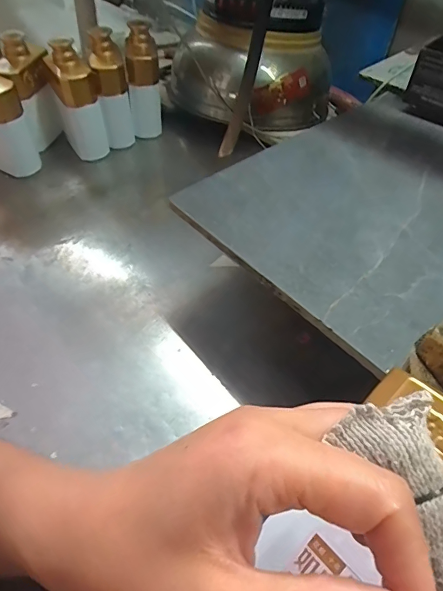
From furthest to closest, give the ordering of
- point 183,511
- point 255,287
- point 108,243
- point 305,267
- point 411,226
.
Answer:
point 108,243 → point 255,287 → point 411,226 → point 305,267 → point 183,511

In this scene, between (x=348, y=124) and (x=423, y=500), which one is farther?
(x=348, y=124)

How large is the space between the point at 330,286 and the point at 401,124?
322 millimetres

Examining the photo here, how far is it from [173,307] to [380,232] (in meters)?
0.250

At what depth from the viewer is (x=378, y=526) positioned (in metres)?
0.113

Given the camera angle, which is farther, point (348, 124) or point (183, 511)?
point (348, 124)

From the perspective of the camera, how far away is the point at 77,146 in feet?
2.067

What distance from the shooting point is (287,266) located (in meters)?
0.370

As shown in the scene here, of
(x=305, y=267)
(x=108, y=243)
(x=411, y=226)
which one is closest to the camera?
(x=305, y=267)

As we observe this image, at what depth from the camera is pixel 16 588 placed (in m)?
0.373

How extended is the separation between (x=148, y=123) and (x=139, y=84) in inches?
2.64

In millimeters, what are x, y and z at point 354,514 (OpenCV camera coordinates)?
(37, 60, 114)

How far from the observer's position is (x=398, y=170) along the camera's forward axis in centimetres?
47.7

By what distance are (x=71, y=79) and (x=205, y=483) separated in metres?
0.583

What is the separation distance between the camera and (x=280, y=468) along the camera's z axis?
11.7 centimetres

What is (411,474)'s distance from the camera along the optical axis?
0.127 m

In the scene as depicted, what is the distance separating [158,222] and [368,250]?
30.9 cm

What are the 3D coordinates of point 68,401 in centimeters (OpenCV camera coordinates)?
(-15.9, 11.0, 42.8)

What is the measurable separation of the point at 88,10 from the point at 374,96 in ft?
1.539

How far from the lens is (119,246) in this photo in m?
0.557

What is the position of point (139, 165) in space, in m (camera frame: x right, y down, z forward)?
(-0.140, -0.222, 0.703)

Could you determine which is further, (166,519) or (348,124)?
(348,124)

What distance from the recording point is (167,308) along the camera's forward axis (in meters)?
0.504
